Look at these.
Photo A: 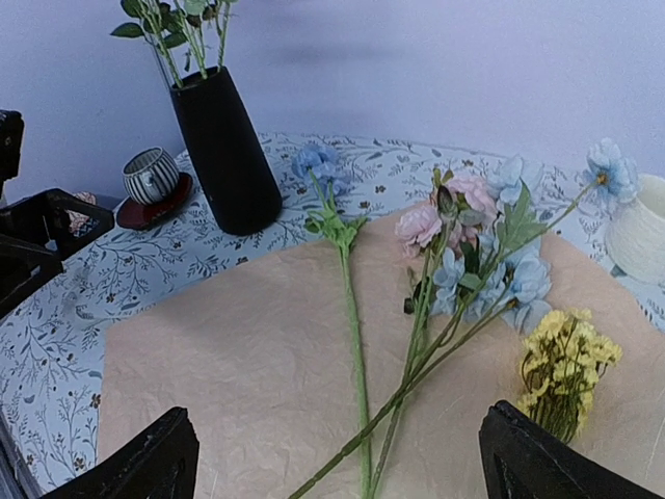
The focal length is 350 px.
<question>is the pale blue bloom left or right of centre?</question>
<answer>right</answer>
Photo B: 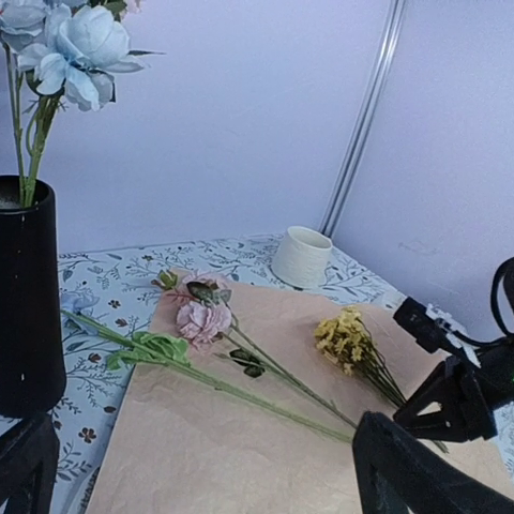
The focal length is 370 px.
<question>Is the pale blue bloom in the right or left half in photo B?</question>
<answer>left</answer>
